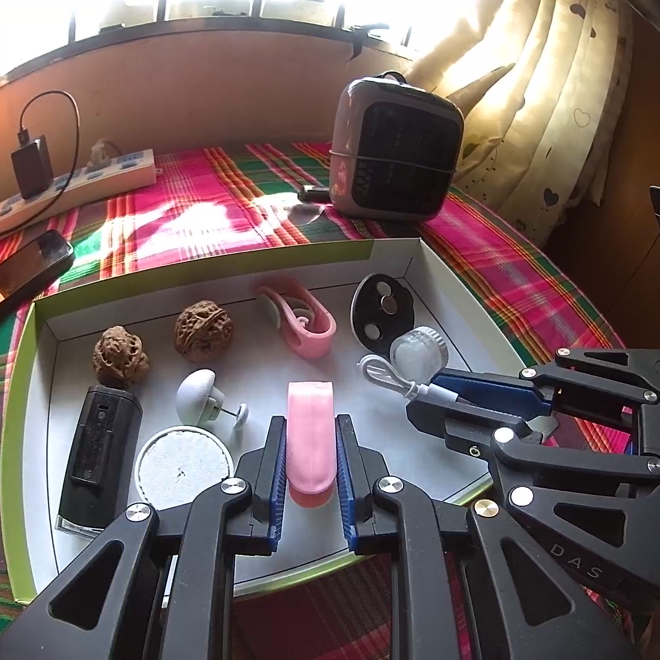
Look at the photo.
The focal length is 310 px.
Estimate depth: the shallow white green-rimmed cardboard tray seen at (x=51, y=381). In metres, please. Round it. Just the number.
Answer: 0.13
Quick one: is the pink clip seen at (x=310, y=333) under 0.04 m wide? (Y/N)
Answer: Y.
Please tell me the depth of the pink case seen at (x=310, y=404) as seen from the camera. In metres, please. Round it. Just the number.
Answer: 0.11
